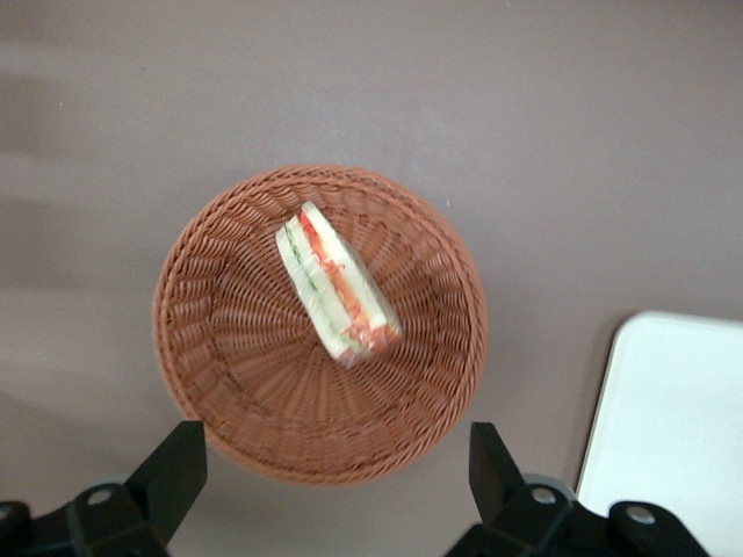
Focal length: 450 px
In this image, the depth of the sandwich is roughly 330 mm.
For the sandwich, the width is 54 mm.
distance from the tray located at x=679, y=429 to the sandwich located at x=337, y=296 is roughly 403 mm
